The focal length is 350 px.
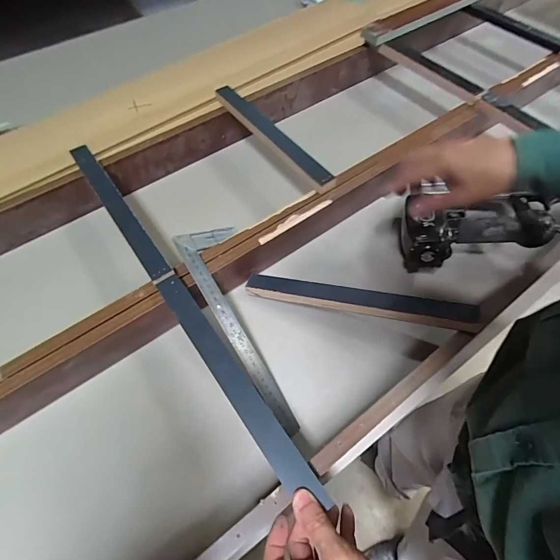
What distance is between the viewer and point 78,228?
0.60 meters

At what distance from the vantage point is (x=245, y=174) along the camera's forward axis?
68.8 centimetres

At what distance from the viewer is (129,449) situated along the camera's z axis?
44.9cm

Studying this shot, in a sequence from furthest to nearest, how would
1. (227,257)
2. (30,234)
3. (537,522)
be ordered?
(30,234), (227,257), (537,522)

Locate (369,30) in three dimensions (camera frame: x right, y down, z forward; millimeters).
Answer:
(185, -516, 713)

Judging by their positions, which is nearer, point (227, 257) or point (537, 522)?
point (537, 522)

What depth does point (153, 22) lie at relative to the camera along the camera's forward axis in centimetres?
81.8

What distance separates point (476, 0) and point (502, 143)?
0.70m

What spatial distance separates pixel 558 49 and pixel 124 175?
89.4 centimetres

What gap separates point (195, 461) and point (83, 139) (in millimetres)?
600

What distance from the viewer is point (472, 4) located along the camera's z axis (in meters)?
0.79

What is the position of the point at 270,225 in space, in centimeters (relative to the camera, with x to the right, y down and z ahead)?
(-1.4, -8.2, 51.5)

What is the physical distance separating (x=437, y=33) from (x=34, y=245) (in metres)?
0.97

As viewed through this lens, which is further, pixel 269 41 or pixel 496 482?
pixel 269 41

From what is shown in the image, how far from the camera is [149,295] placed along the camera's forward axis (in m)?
0.45

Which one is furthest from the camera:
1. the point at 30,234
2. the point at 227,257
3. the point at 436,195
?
the point at 30,234

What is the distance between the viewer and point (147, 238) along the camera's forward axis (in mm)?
476

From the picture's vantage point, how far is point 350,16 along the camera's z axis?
83.2cm

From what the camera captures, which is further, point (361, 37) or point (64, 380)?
point (361, 37)

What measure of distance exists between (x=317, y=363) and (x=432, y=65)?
1.952ft

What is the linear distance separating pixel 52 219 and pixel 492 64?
1027 mm

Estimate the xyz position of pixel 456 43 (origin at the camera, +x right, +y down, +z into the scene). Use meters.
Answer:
(0.434, -0.582, 0.852)

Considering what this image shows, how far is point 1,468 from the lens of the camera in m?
0.43
